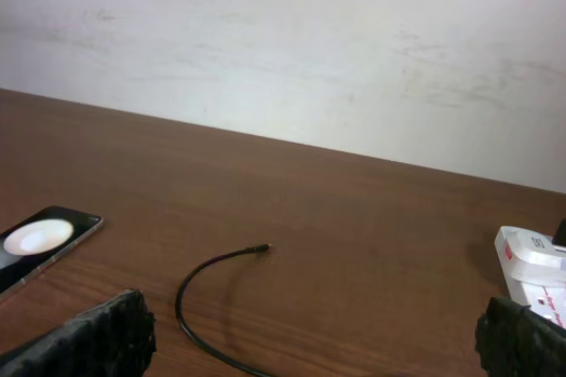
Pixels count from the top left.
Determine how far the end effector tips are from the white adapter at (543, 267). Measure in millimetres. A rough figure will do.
The Euclidean distance from the gripper fingertips to the white adapter at (543, 267) is 316 millimetres.
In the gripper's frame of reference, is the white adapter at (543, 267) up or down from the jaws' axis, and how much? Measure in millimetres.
For the arm to point straight at the white adapter at (543, 267), its up/down shift in gripper coordinates is 137 millimetres down.
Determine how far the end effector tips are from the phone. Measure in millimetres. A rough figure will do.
The Euclidean distance from the gripper fingertips to the phone is 365 millimetres.
